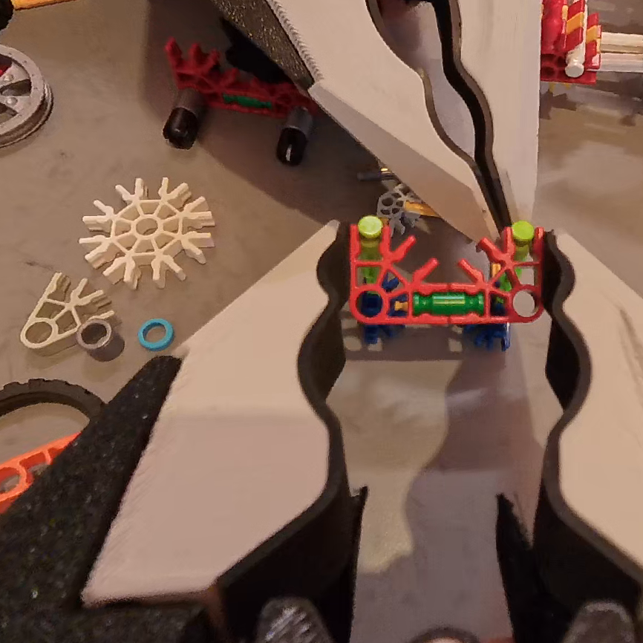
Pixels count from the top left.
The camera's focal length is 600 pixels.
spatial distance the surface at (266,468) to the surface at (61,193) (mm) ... 165
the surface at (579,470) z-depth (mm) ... 71
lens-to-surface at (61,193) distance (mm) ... 214
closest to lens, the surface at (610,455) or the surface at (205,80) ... surface at (610,455)
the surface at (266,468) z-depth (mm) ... 79
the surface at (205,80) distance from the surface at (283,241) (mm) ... 64
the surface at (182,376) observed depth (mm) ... 96
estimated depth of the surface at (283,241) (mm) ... 200
